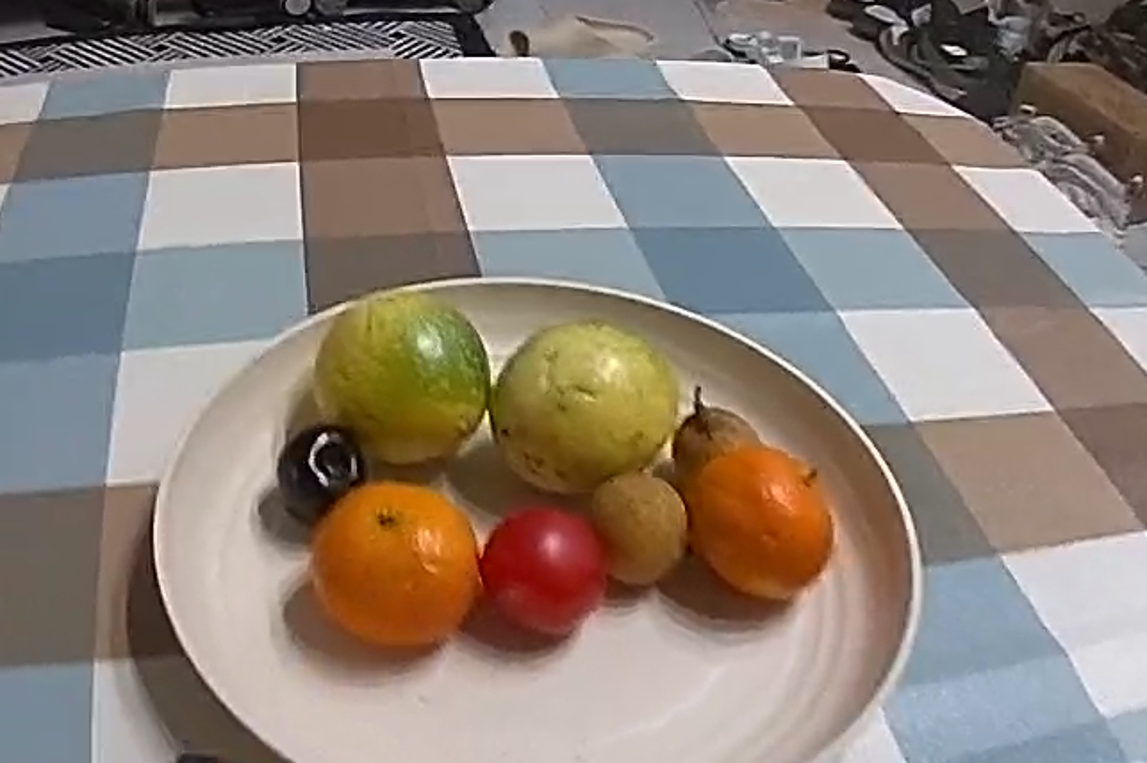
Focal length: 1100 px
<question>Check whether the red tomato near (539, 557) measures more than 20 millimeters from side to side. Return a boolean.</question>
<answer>True</answer>
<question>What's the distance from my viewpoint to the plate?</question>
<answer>277 millimeters.</answer>
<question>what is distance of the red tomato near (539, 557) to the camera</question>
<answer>269 millimeters.</answer>
